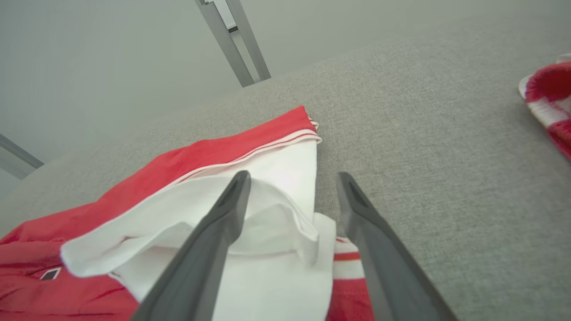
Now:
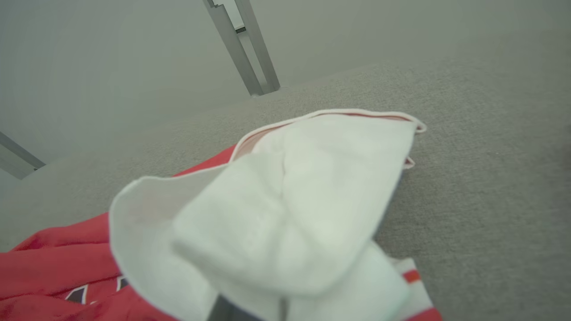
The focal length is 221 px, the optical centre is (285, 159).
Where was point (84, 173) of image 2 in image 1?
[87, 163]
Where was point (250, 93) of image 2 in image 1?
[242, 85]
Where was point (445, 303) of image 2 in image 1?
[394, 230]
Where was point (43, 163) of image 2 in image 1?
[42, 162]
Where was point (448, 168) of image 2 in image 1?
[407, 128]
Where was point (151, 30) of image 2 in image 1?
[145, 29]
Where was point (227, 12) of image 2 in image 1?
[219, 11]
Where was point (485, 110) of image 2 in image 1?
[444, 80]
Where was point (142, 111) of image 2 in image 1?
[140, 109]
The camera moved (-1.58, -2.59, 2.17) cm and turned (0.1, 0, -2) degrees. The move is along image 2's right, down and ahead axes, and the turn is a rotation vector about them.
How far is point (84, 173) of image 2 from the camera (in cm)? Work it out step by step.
Same point in image 1: (87, 163)
Lens distortion: small
With the camera's turn undone = (87, 163) rotated by (-0.1, 0, 2) degrees = (87, 156)
Parallax in y = 156 - 173 = -17 px
Pixels from centre = 156 - 159 = -3 px
Depth = (focal length * move down - pixels from centre * move ahead) / parallax = (221 * (-2.59) - (-3) * 2.17) / (-17) = (-572.39 - (-6.51)) / (-17) = -565.88 / (-17) = 33.3 cm
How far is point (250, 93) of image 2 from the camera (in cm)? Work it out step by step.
Same point in image 1: (242, 85)
Lens distortion: small
With the camera's turn undone = (242, 85) rotated by (-0.1, 0, 2) degrees = (245, 84)
Parallax in y = 84 - 93 = -9 px, too small to triangulate
Estimated depth ≈ 64.9 cm
